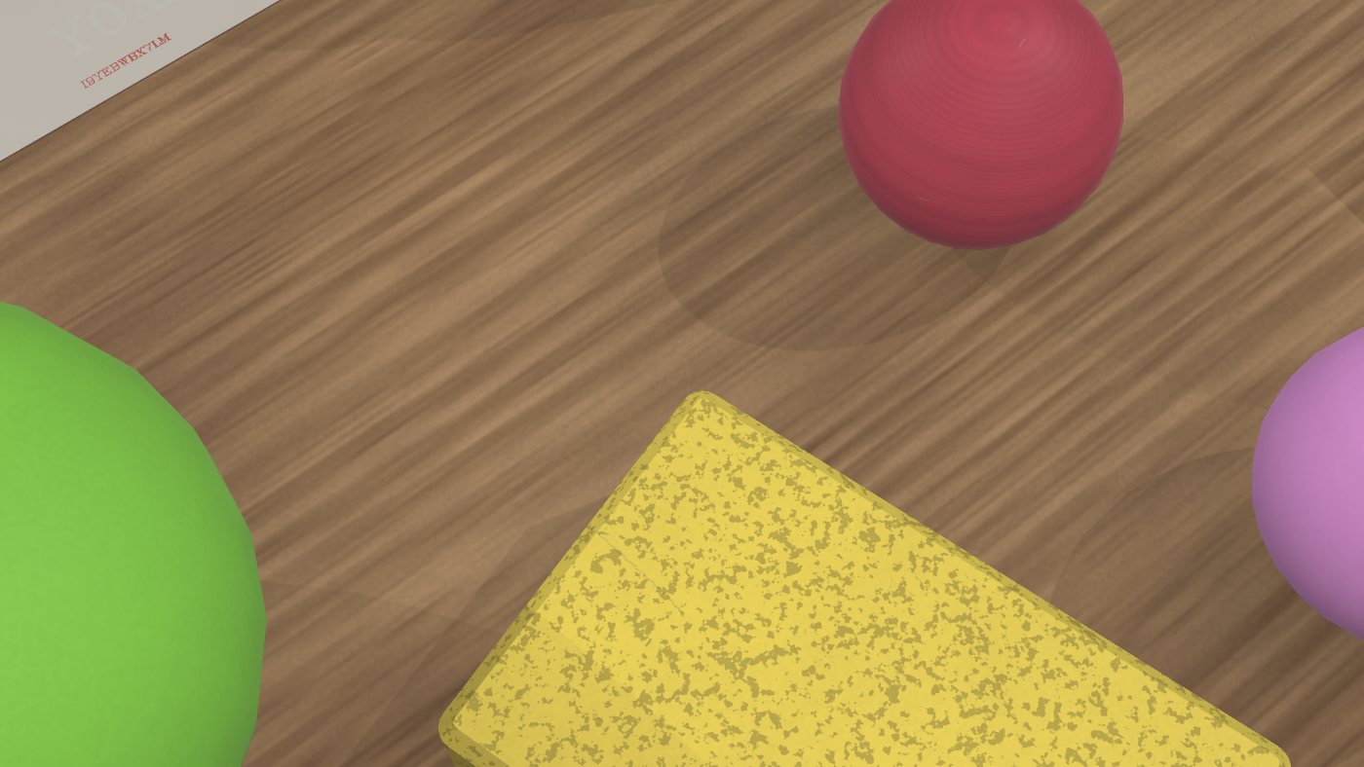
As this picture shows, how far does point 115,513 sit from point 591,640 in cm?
5.9

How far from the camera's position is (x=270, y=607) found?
227mm

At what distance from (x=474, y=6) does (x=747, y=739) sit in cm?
13.4

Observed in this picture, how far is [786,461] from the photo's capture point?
20.9 centimetres

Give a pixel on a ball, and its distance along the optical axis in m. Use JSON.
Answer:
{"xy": [980, 116], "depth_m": 0.219}

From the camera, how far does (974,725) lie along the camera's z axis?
0.639ft

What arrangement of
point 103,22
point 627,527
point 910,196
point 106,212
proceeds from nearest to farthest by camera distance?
point 627,527, point 910,196, point 106,212, point 103,22

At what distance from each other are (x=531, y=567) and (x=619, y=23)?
9.3 centimetres

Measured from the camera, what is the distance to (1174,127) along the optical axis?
0.857 ft

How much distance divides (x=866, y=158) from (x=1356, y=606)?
8.6cm

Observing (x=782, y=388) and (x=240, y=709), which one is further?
(x=782, y=388)

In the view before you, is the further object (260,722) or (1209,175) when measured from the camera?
(1209,175)

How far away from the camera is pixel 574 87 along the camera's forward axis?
264 mm

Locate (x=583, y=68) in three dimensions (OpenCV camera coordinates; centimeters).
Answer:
(-1.6, -5.0, 26.6)

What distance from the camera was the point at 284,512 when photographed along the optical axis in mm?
233

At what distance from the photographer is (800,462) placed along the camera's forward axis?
0.21 m

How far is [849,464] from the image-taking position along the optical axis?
0.24m

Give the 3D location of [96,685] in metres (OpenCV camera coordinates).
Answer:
(-0.056, 0.029, 0.160)
